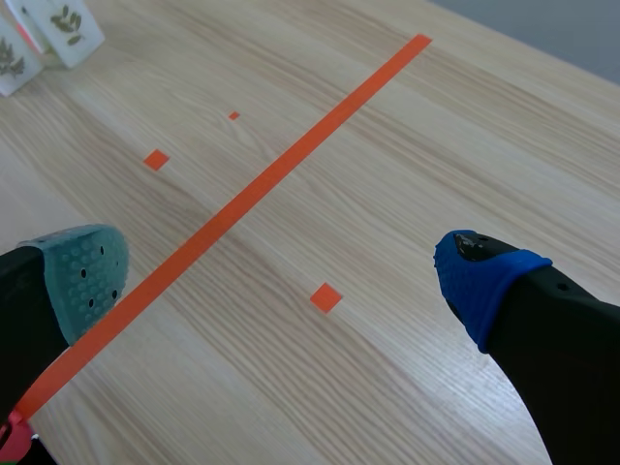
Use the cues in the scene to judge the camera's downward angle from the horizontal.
63°

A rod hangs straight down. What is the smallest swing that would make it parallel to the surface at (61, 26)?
7°

